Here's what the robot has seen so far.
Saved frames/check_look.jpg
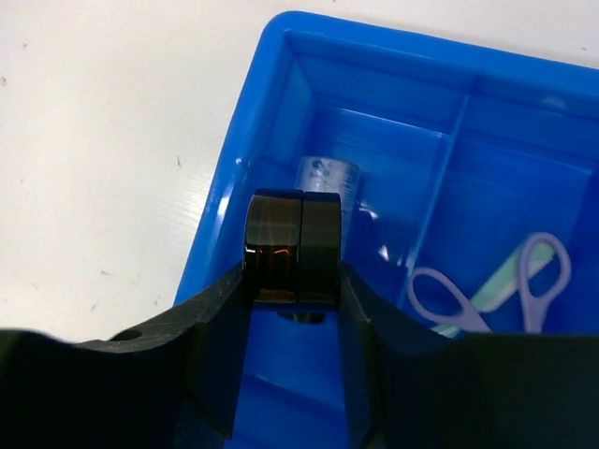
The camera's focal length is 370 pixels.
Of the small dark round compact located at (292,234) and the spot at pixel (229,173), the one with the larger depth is the spot at pixel (229,173).
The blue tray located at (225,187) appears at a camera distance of 15.9 centimeters.
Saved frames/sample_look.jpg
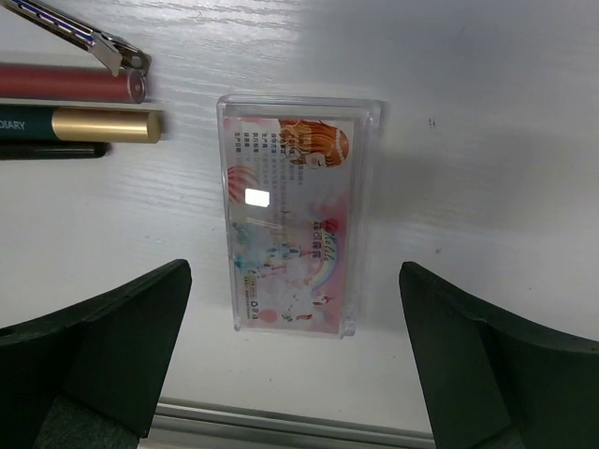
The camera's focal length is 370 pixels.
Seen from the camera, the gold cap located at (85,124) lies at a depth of 14.8 centimeters.
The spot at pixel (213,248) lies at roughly 18.3 centimeters from the camera.
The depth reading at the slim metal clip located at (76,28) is 13.7 centimeters.
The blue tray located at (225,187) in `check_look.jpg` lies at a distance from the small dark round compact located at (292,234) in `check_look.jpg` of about 5.3 centimeters.
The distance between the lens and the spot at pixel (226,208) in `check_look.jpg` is 15.9 centimeters.
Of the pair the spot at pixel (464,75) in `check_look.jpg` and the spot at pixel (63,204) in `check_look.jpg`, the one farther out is the spot at pixel (63,204) in `check_look.jpg`.
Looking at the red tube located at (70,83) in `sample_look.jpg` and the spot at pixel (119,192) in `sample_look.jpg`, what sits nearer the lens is the red tube located at (70,83) in `sample_look.jpg`.
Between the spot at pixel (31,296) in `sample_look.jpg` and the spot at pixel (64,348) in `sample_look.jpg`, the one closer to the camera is the spot at pixel (64,348) in `sample_look.jpg`.
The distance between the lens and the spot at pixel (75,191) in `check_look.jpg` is 26.8 centimeters.
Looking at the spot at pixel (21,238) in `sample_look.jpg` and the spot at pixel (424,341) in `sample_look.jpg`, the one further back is the spot at pixel (21,238) in `sample_look.jpg`.
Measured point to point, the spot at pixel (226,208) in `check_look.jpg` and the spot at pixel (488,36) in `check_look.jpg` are 18.7 centimeters apart.
